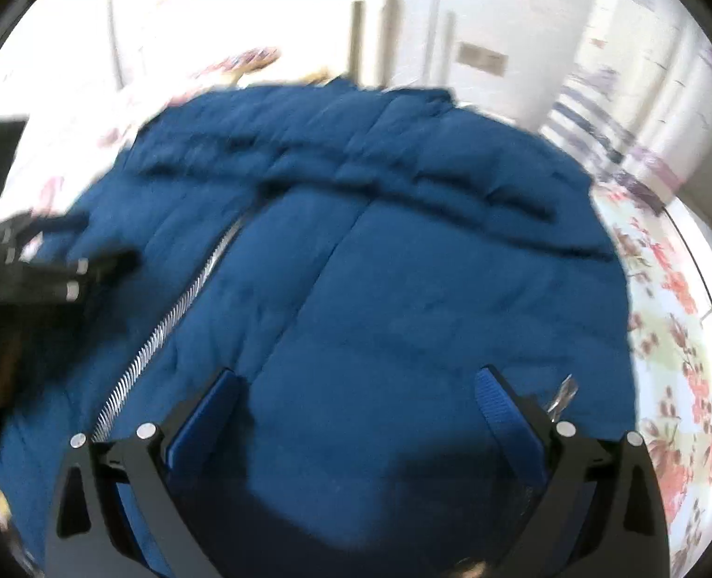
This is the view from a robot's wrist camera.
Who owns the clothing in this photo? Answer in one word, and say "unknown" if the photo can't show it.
Unknown
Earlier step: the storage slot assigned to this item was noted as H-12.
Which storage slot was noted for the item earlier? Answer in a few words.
Slot H-12
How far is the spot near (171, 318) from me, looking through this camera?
approximately 4.7 inches
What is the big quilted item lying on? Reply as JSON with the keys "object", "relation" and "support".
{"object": "quilted garment", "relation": "on", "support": "floral-patterned cloth"}
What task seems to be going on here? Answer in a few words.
Folding or handling a garment
